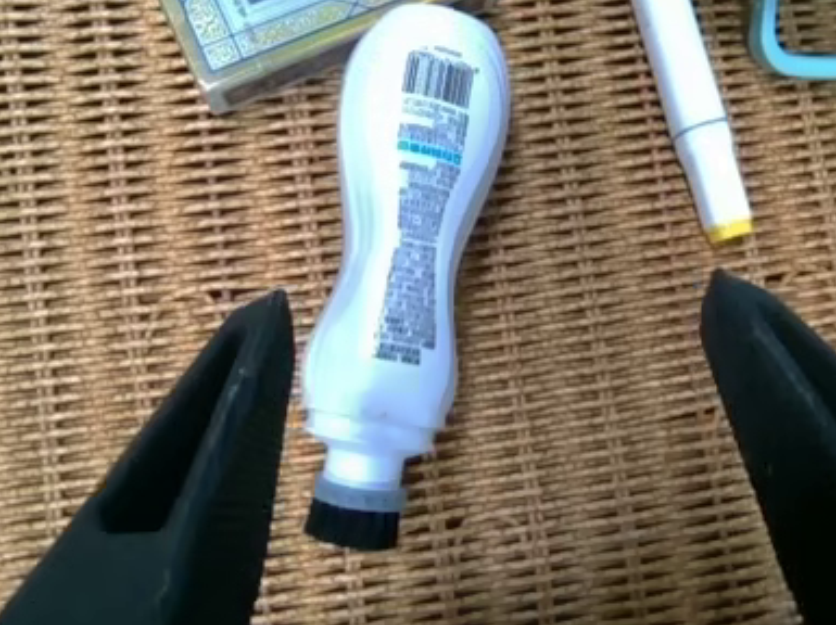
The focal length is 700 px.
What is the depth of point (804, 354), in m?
0.099
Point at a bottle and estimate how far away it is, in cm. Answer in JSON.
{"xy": [400, 246], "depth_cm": 18.9}
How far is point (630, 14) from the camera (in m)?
0.241
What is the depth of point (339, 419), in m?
0.187
